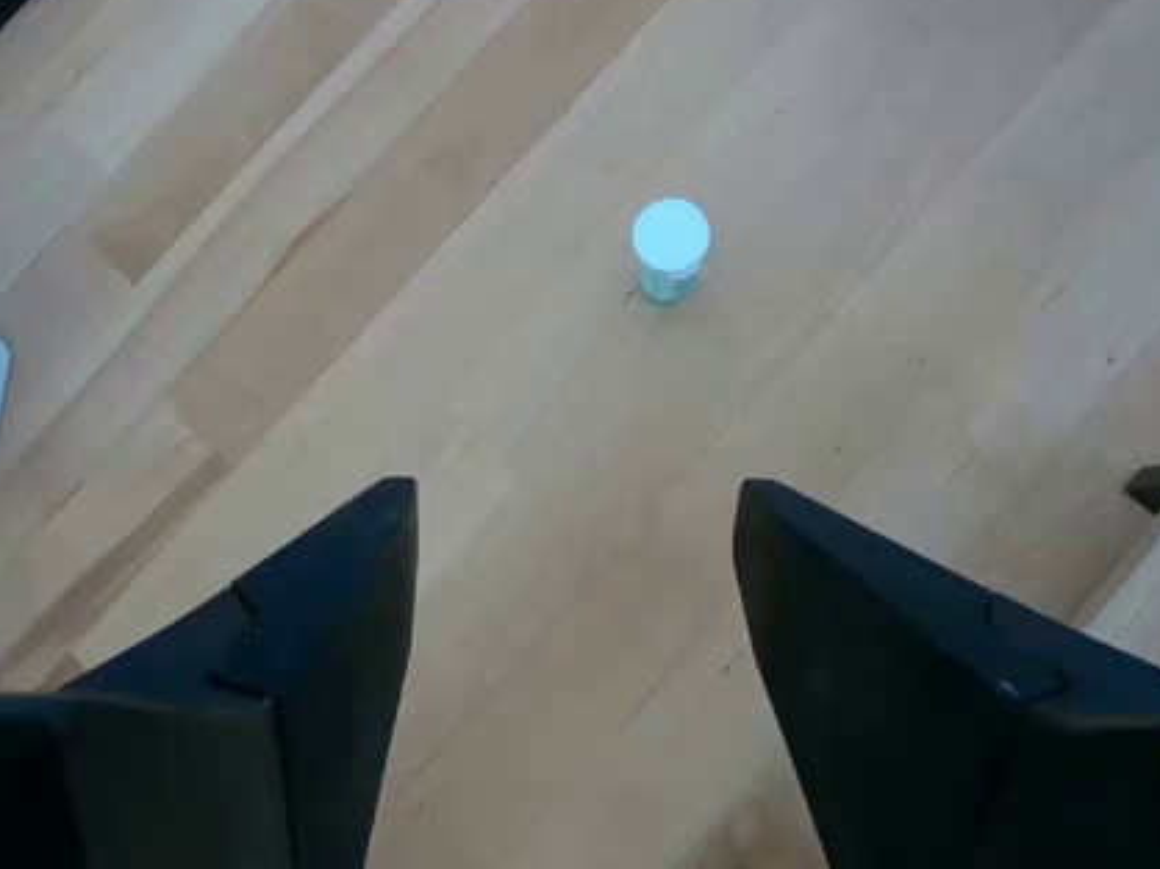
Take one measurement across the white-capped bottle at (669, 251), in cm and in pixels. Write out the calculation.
Real size: about 2.6 cm
Opposite edges: (634, 251), (709, 251)
Size in pixels = 709 - 634 = 75 px
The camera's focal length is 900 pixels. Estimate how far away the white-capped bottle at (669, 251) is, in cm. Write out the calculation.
Distance from the camera = focal length * real size / size in pixels = 900 * 2.6 / 75 = 31.2 cm
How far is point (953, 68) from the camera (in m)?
0.367
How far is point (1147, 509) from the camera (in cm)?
33.4
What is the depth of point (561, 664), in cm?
35.8
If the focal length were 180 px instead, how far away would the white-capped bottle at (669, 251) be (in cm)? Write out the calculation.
Distance from the camera = focal length * real size / size in pixels = 180 * 2.6 / 75 = 6.2 cm
